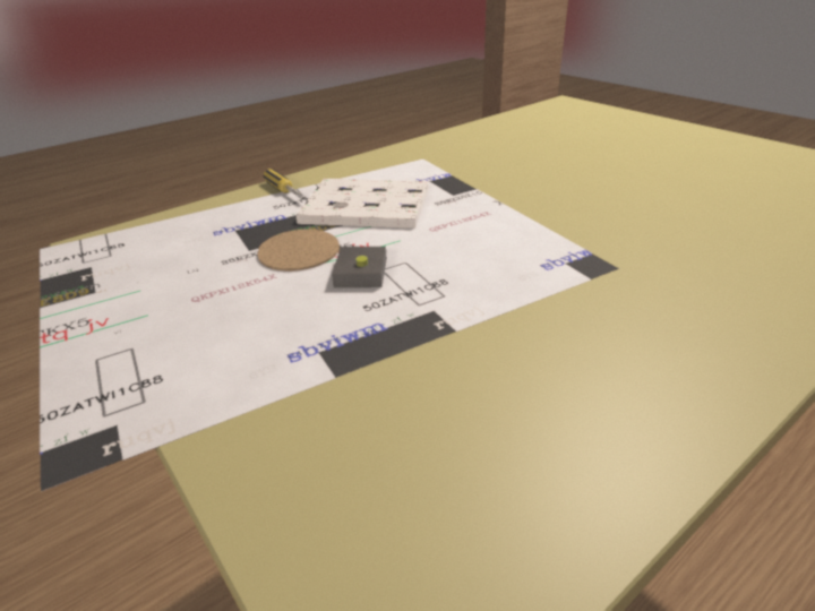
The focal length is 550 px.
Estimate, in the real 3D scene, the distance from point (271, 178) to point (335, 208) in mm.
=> 156
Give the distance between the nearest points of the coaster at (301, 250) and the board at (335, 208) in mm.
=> 23
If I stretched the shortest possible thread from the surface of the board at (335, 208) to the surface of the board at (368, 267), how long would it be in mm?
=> 82
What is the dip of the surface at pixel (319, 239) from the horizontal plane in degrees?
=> 0
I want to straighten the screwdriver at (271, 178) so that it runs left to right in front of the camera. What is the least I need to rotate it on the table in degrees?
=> 54
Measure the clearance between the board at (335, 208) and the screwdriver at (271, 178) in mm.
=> 7
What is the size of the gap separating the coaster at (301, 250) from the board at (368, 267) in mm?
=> 11
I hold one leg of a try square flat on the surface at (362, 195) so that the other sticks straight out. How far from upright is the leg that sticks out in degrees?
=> 0
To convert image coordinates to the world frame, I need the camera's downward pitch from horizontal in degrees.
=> 34
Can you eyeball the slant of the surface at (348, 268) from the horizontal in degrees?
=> 2
